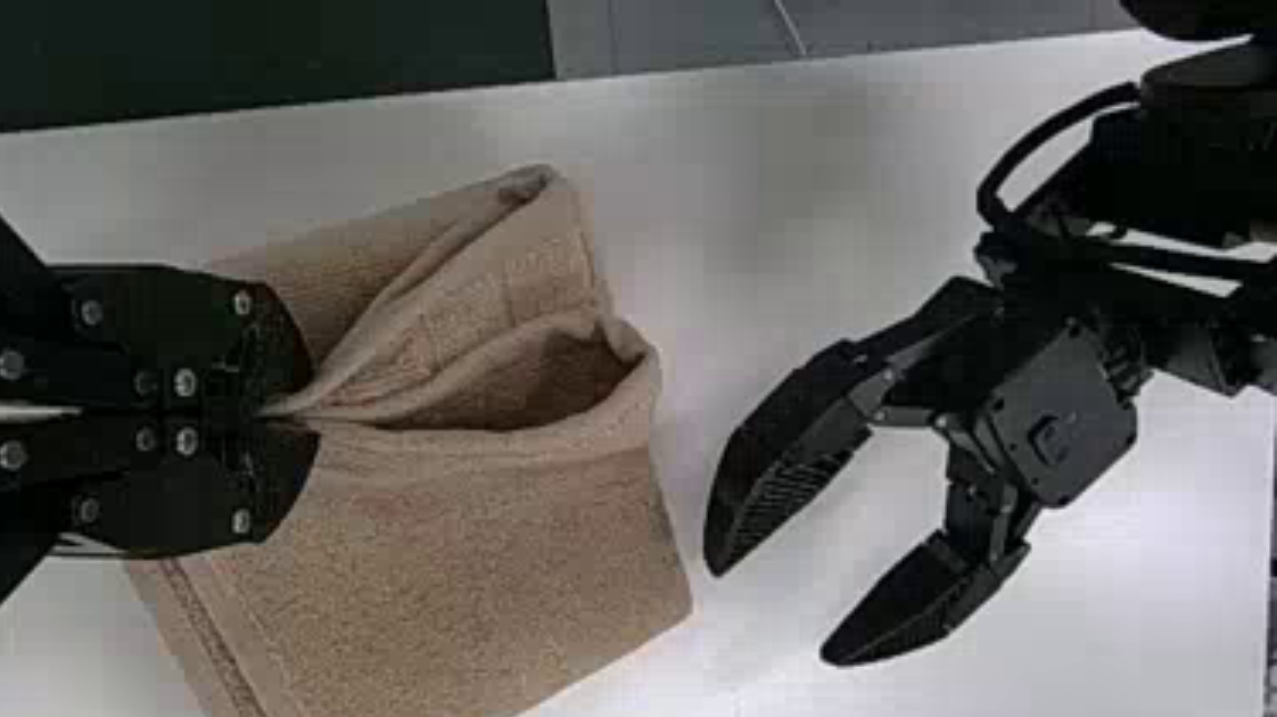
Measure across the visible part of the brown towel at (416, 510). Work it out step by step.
Physical span ≈ 19.2 cm
Edges: (282, 247), (520, 713)
Span in the image = √((520 − 282)² + (713 − 247)²) = 523 px
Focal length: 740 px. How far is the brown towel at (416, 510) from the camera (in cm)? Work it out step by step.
Distance from the camera = focal length × physical span / span in the image = 740 × 19.2 / 523 = 27.2 cm
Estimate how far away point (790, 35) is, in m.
1.311
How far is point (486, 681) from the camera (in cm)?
28.2
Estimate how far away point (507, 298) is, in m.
0.261
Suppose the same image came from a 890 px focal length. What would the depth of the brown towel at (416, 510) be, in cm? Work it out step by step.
Distance from the camera = focal length × physical span / span in the image = 890 × 19.2 / 523 = 32.7 cm
